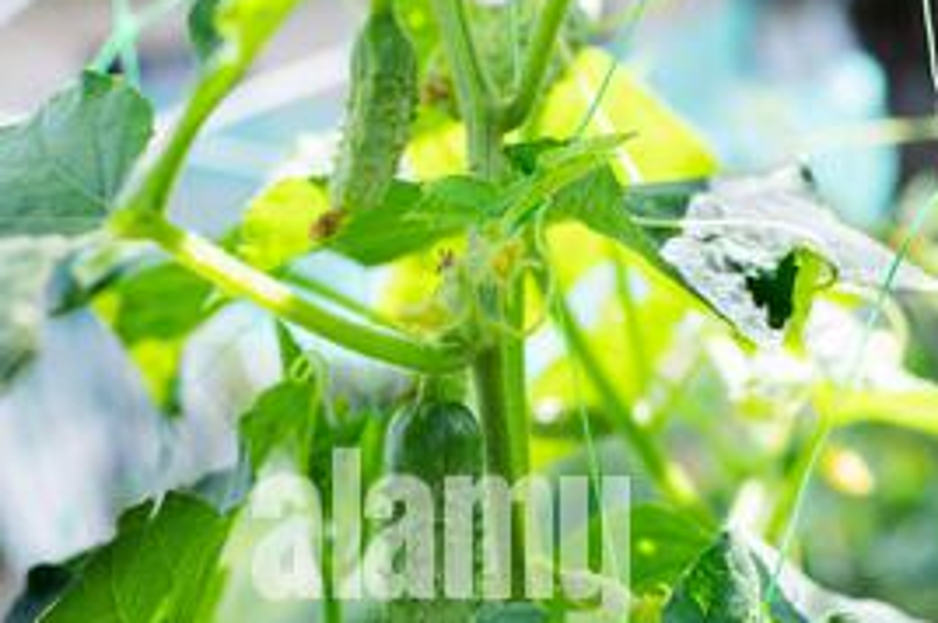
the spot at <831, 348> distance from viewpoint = 1106 mm
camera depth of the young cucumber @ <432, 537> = 871 mm
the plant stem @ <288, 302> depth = 851 mm
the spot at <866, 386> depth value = 1115 mm
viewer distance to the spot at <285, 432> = 962 mm
